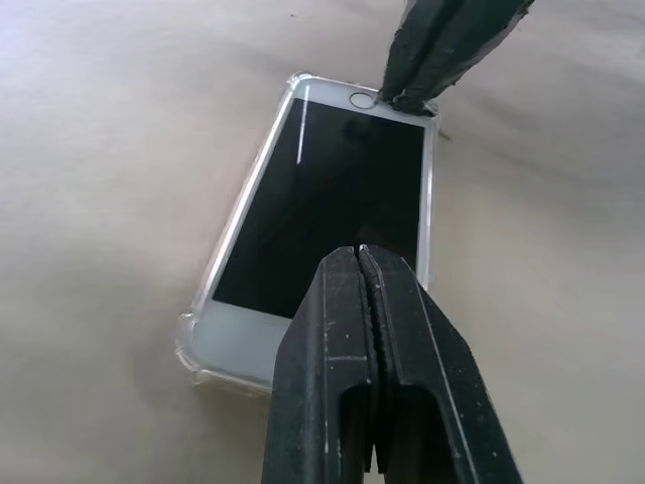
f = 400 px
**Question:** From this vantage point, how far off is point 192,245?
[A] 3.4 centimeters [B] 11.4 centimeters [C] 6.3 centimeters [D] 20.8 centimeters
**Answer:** [B] 11.4 centimeters

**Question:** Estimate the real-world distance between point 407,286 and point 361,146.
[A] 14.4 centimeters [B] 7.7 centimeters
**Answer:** [B] 7.7 centimeters

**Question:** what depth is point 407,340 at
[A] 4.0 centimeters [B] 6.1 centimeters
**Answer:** [B] 6.1 centimeters

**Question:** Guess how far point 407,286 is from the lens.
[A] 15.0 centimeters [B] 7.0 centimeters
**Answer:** [B] 7.0 centimeters

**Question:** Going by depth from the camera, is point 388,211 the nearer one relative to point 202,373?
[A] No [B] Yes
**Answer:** [A] No

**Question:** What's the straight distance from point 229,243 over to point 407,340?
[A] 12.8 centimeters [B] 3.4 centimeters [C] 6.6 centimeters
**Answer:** [C] 6.6 centimeters

